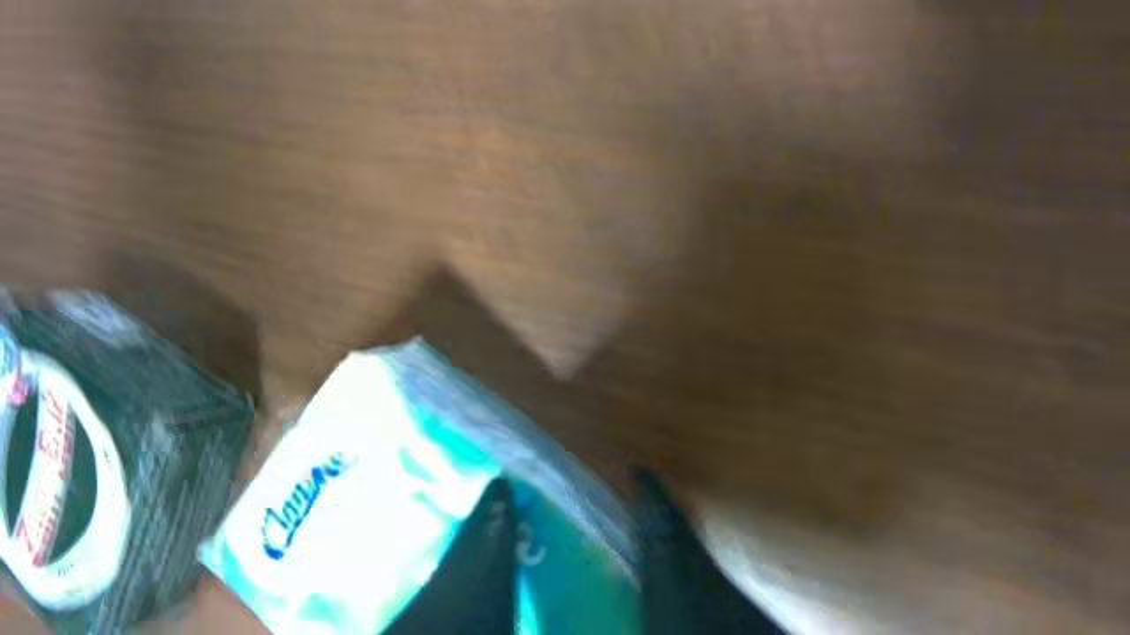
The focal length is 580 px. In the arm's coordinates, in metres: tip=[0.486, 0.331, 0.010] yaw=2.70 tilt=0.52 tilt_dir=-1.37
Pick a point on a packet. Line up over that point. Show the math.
Packet: pixel (124, 424)
Where the gripper would land: (558, 525)
Gap right in the image ≈ -0.092 m
Gap up in the image ≈ 0.011 m
Image right, in the arm's axes = (cos(yaw), sin(yaw)) = (cos(2.70), sin(2.70)) = (-0.904, 0.427)
Image up, in the arm's axes = (-sin(yaw), cos(yaw)) = (-0.427, -0.904)
Move = gap right · image right + gap up · image up = -0.092 · (-0.904, 0.427) + 0.011 · (-0.427, -0.904) = (0.078, -0.049) m
Goal = tip + move = (0.486, 0.331) + (0.078, -0.049) = (0.564, 0.282) m
Length of the move = √(0.078² + (-0.049)²) = 0.092 m
Lined up to begin with (within 0.02 m)? 0.092 ≥ 0.02, so no
